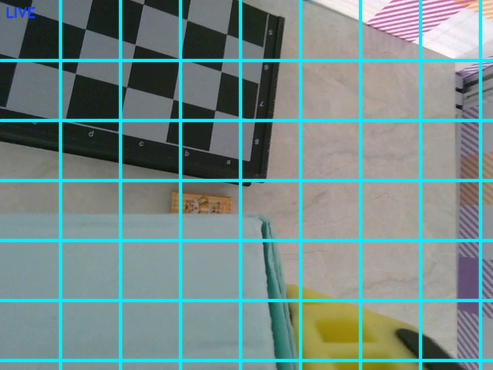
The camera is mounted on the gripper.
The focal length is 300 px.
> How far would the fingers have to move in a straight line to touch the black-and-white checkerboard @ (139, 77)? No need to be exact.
Approximately 23 cm.
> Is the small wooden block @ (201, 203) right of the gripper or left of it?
Left.
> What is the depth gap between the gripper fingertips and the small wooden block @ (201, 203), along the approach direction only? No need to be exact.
Approximately 19 cm.
